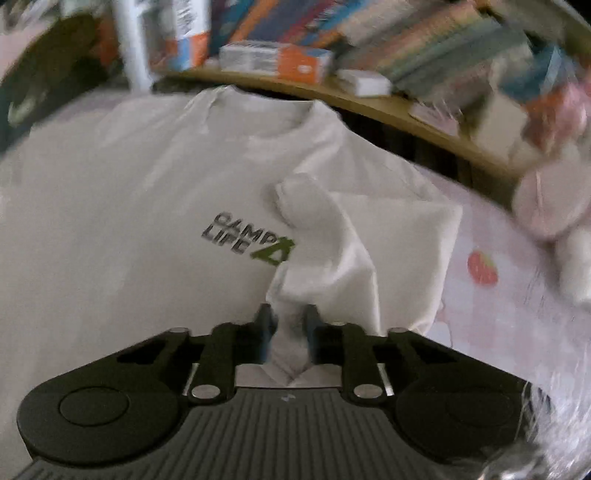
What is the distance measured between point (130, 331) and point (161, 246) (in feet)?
0.224

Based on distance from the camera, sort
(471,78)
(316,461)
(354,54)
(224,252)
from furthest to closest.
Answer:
(354,54)
(471,78)
(224,252)
(316,461)

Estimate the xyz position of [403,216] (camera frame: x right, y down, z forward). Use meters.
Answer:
(0.097, -0.024, 0.216)

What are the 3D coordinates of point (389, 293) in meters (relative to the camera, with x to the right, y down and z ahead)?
(0.068, 0.032, 0.174)

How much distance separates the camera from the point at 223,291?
0.567ft

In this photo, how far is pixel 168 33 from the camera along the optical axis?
28.9cm

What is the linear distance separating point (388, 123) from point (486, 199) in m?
0.147

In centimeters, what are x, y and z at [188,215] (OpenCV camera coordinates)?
(-7.9, -2.4, 20.9)

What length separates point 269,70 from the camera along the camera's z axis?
1.008 feet

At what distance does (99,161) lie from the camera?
25.5 centimetres

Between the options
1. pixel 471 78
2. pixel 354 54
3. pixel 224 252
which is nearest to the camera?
pixel 224 252

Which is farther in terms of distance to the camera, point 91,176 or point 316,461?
point 91,176

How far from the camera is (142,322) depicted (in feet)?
0.508

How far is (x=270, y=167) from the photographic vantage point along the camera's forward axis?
9.69 inches

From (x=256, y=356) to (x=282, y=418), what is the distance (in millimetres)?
41

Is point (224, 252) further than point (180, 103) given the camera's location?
No

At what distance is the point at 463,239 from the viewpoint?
0.217 metres

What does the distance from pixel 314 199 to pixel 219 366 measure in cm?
14.9

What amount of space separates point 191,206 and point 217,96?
0.197m

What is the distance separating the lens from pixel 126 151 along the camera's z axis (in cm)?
26.3

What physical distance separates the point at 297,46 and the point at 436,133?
21.3 centimetres

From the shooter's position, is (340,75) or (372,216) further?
(340,75)

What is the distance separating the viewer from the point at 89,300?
0.521 feet
